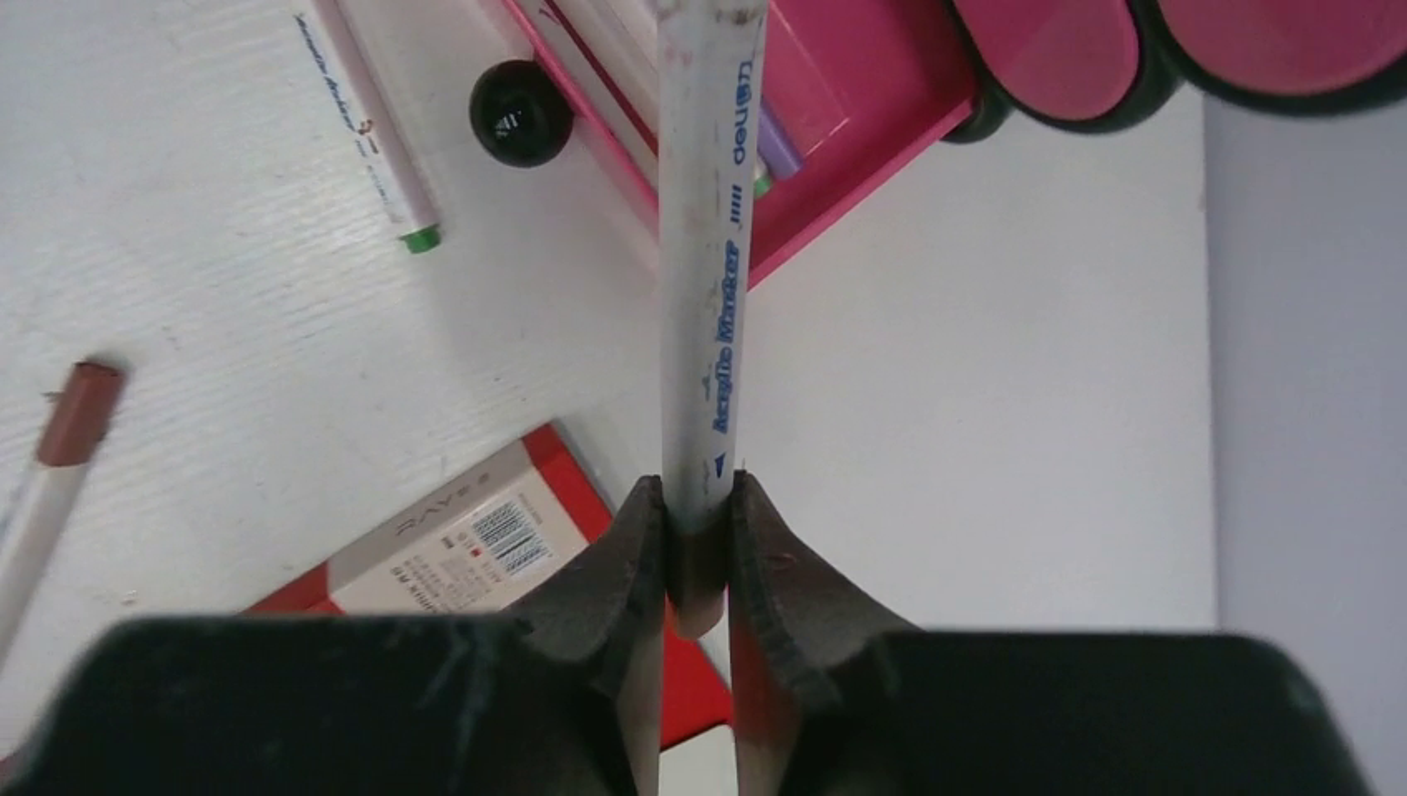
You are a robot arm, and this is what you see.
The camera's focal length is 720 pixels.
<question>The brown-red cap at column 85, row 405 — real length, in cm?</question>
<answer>The span of the brown-red cap at column 85, row 405 along its longest direction is 3.3 centimeters.</answer>
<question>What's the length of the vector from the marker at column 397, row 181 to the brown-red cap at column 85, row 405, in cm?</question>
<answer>The vector from the marker at column 397, row 181 to the brown-red cap at column 85, row 405 has a length of 11.4 centimeters.</answer>
